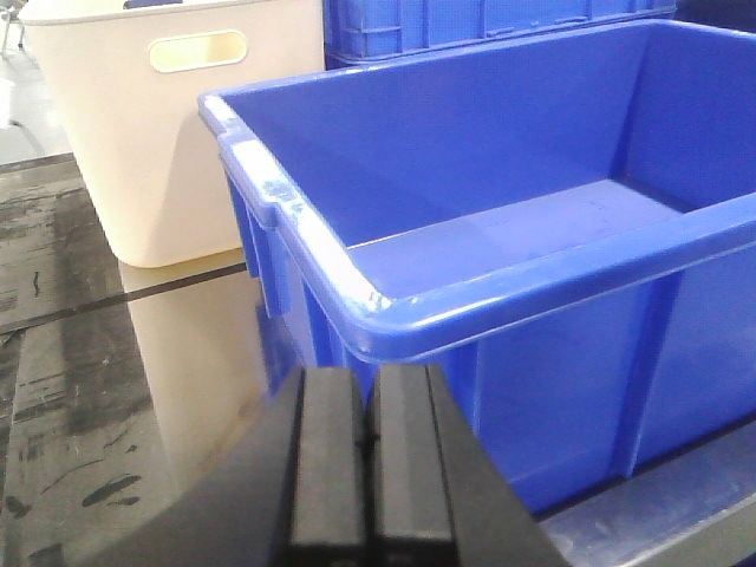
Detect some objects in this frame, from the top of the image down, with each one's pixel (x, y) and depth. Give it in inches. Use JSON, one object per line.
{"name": "beige plastic bin", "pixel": [124, 85], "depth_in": 18.6}
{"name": "blue plastic bin", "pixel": [564, 225], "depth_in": 22.8}

